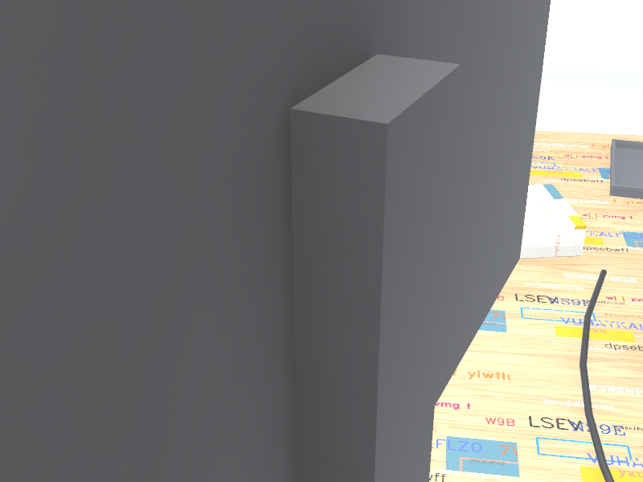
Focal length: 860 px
Input: Out of the point at (572, 56) and the point at (599, 203), which is closer in?
Output: The point at (599, 203).
Input: What's the camera depth reading for the point at (106, 422) in cm?
Output: 16.4 cm.
Input: Which would the camera see as farther away: the point at (346, 75) or the point at (547, 195)?
Output: The point at (547, 195).
Input: Which of the two, the point at (79, 227) or the point at (287, 342), is further from the camera?
Output: The point at (287, 342).
Input: The point at (599, 203) to the point at (572, 56), how far in cm?
Output: 282.8 cm.
